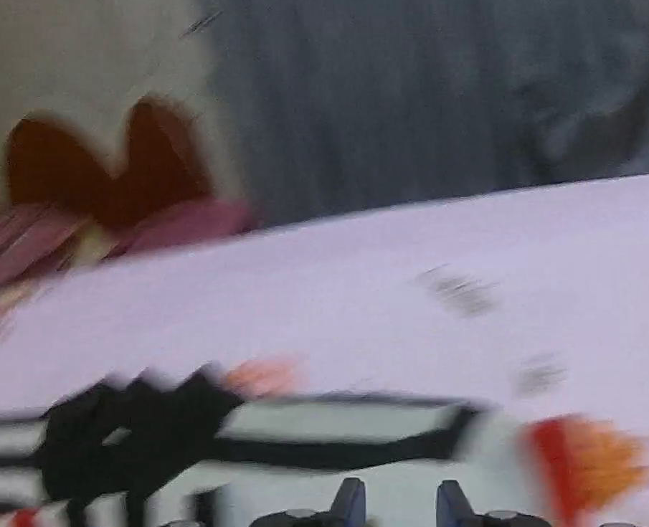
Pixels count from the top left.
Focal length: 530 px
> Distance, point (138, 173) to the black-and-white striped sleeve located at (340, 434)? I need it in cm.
164.8
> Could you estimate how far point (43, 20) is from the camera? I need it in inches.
62.8
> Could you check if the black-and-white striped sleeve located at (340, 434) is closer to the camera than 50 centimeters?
Yes.
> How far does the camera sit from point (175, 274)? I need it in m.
0.461
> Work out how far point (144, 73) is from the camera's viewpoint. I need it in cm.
159.0
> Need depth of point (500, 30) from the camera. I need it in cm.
120.6
